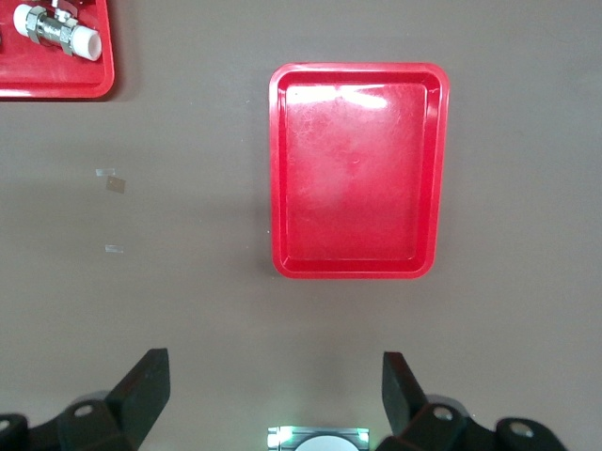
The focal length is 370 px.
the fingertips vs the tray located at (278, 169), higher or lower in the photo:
lower
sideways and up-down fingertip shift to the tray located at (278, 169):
0.023m left, 0.101m up
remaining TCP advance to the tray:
0.406m
